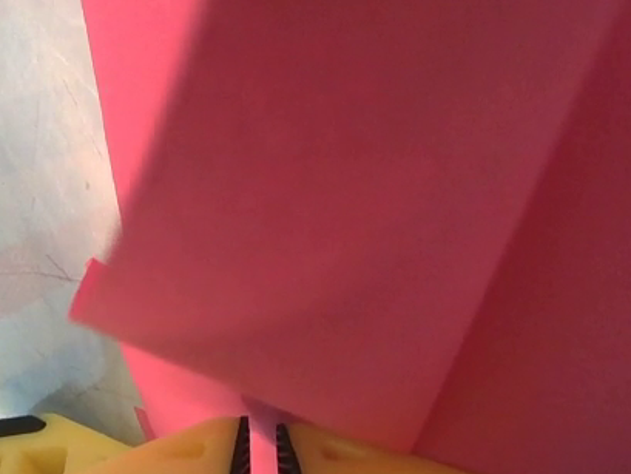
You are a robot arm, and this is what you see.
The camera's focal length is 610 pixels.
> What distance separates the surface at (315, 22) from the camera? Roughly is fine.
60 mm
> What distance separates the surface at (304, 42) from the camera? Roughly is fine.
62 mm
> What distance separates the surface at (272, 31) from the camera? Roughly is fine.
64 mm
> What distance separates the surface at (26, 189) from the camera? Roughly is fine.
116 mm
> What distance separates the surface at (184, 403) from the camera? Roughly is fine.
108 mm
